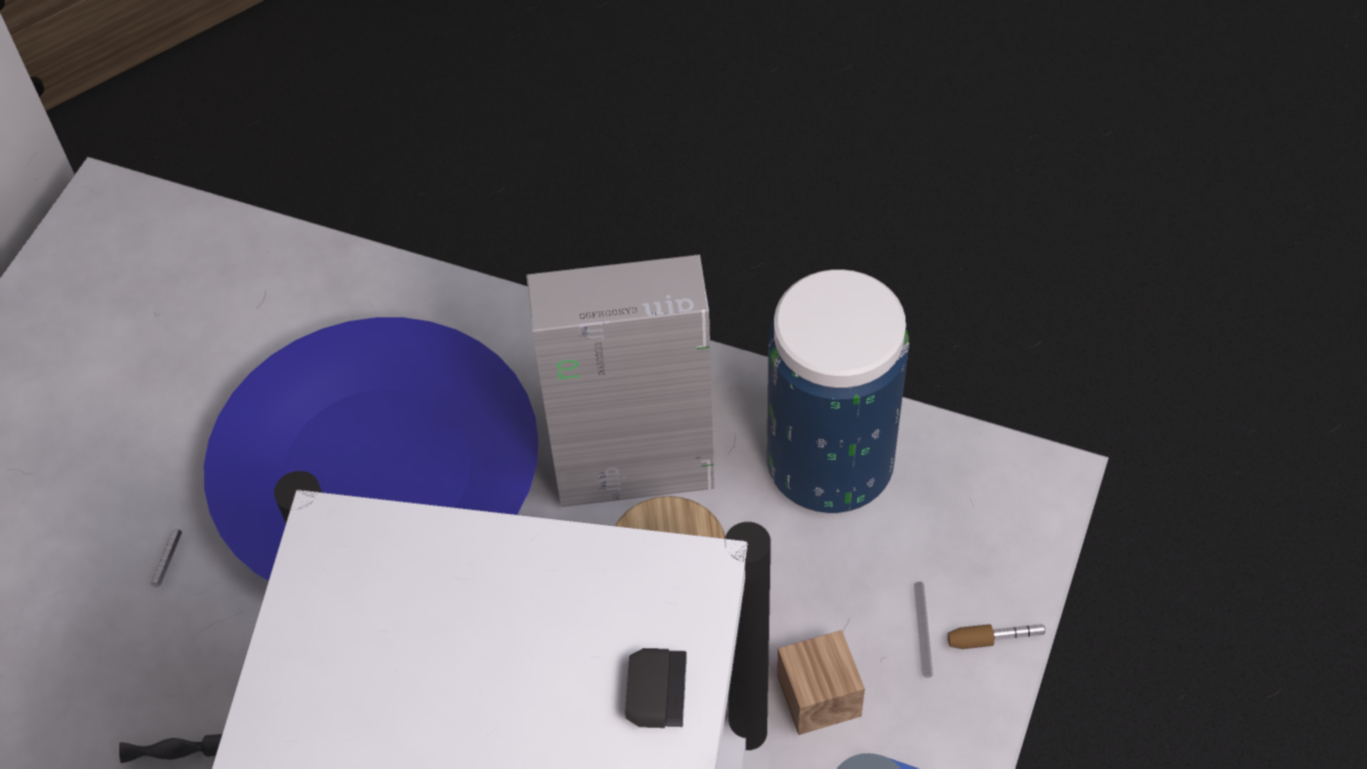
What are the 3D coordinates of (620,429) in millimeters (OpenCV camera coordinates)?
(-35, 26, 1055)

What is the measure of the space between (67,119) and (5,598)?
1.238m

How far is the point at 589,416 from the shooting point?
1.039m

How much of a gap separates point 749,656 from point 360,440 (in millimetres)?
329

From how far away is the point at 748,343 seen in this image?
1998mm

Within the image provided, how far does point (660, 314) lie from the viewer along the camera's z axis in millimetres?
970

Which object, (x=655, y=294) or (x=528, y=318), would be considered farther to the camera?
(x=528, y=318)

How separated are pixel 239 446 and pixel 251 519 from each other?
52 mm

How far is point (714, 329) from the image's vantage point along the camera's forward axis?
200.9 cm

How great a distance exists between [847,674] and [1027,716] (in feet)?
0.354

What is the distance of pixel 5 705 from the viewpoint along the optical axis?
105.7cm

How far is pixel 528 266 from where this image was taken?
6.770 ft

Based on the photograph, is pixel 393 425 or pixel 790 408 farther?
pixel 393 425

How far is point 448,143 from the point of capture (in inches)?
85.30

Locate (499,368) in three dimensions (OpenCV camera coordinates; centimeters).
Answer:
(-11.3, -1.0, 115.0)

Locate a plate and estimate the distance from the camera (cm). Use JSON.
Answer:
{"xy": [370, 428], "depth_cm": 114.8}

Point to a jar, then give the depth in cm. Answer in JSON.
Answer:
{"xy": [835, 389], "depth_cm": 100.2}

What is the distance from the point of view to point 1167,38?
87.63 inches

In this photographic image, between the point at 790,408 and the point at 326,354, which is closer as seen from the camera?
the point at 790,408
